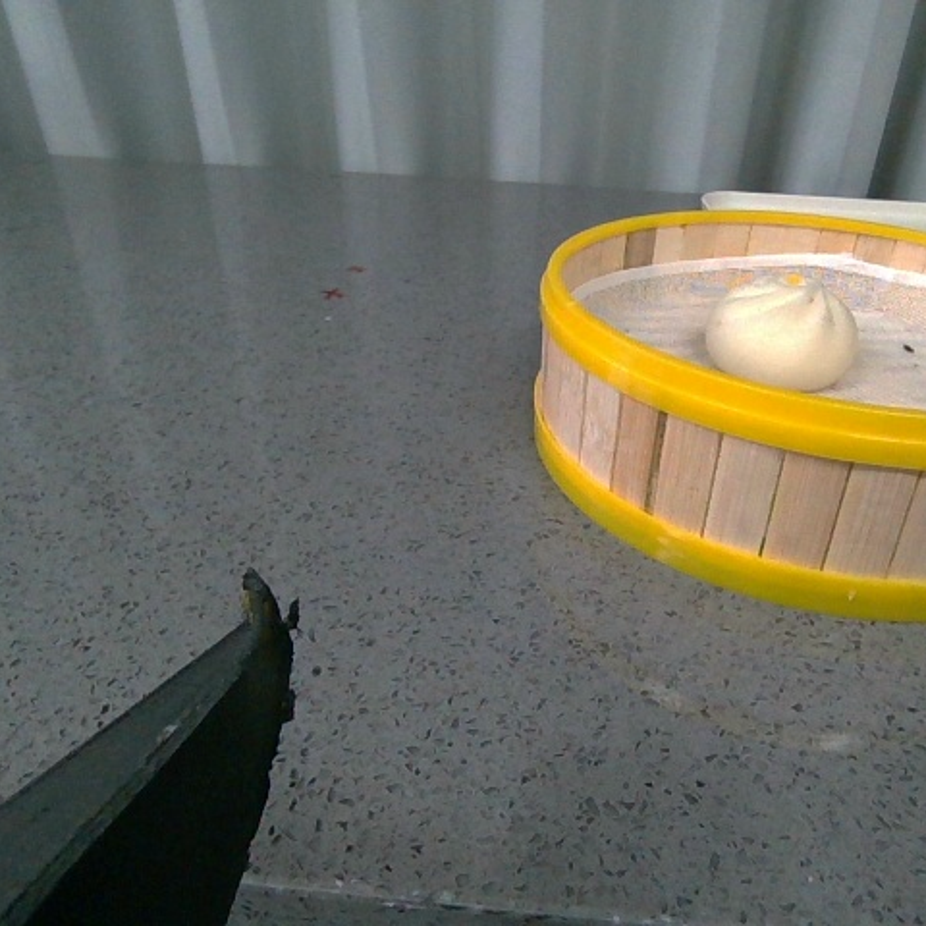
Along the gripper's pointing direction, how far is the fingertip plane from the cream-white bun?
A: 19 in
B: 12 in
C: 7 in
D: 5 in
C
how far to the yellow-rimmed wooden steamer basket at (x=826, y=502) from the fingertips
A: 5 in
B: 3 in
A
